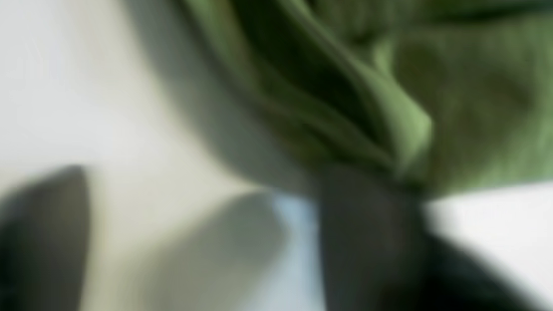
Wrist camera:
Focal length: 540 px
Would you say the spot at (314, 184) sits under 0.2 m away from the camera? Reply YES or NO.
YES
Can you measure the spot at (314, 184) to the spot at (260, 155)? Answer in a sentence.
It comes to 0.015 m.
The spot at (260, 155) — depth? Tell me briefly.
Depth: 0.131 m.
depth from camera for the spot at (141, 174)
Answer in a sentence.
That's 0.126 m.
